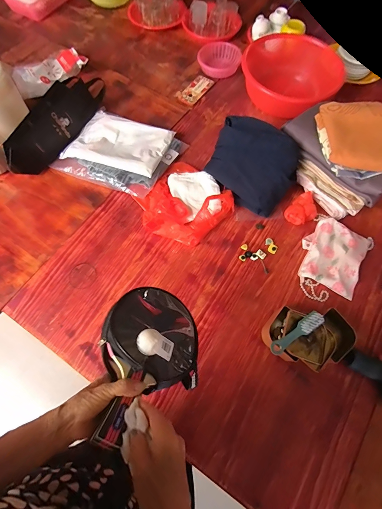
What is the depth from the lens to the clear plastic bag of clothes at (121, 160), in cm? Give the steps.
Edge pixels: (51, 166), (187, 145)
Actual span across the view ≈ 44.6 cm
Apparent span = √((187 − 51)² + (166 − 145)²) = 138 px
Focal length ≈ 270 px
Distance = focal length × actual span / apparent span = 270 × 44.6 / 138 = 87.3 cm
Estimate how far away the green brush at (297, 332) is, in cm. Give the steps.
Edge pixels: (271, 353), (321, 314)
Actual span across the view ≈ 14.4 cm
Apparent span = √((321 − 271)² + (353 − 314)²) = 63 px
Distance = focal length × actual span / apparent span = 270 × 14.4 / 63 = 61.7 cm
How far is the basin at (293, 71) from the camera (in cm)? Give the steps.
Edge pixels: (242, 73), (345, 73)
Actual span across the view ≈ 38.8 cm
Apparent span = 345 − 242 = 103 px
Distance = focal length × actual span / apparent span = 270 × 38.8 / 103 = 101.7 cm
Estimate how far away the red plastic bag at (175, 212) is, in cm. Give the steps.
Edge pixels: (142, 223), (197, 171)
Actual span across the view ≈ 22.3 cm
Apparent span = √((197 − 142)² + (223 − 171)²) = 76 px
Distance = focal length × actual span / apparent span = 270 × 22.3 / 76 = 79.2 cm
